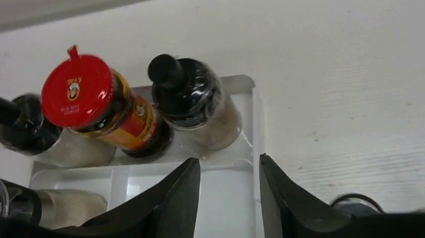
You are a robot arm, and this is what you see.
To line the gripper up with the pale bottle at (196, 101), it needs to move 1.2 inches left.
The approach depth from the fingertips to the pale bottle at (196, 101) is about 3.7 inches.
